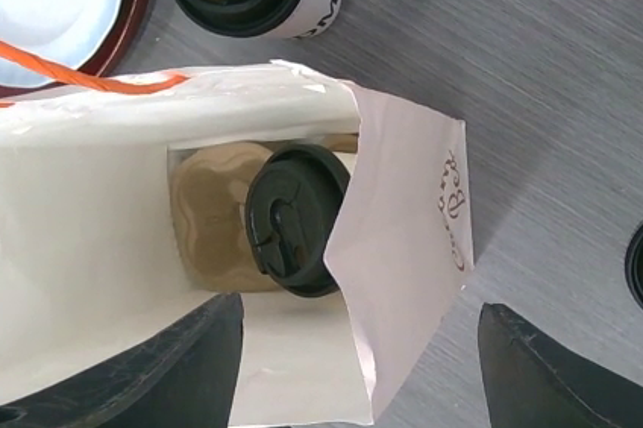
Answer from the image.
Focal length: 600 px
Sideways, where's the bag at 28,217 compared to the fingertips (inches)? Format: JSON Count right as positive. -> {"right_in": -6.8}
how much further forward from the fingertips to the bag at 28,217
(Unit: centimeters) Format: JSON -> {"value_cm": 11.9}
